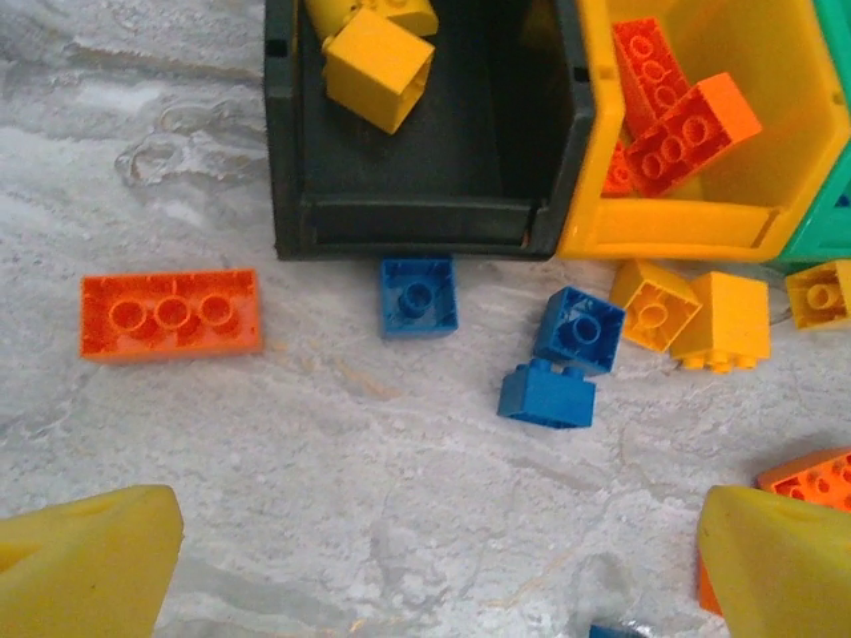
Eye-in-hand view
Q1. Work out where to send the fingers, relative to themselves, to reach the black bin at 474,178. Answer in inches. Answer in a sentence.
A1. From the current fingertip position, the black bin at 474,178 is reached by moving 0.7 inches to the right, 0.9 inches up and 7.9 inches forward.

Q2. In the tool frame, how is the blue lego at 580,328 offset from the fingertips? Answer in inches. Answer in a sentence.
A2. The TCP reaches the blue lego at 580,328 after a tool-frame translation of 2.6 inches to the right, 1.5 inches down and 5.9 inches forward.

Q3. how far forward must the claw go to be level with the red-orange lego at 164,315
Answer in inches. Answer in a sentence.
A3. Ignoring sideways offset, the red-orange lego at 164,315 is ahead of the fingertips along the gripper's pointing direction by 4.5 inches.

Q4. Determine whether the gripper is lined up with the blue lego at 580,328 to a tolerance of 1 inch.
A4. No.

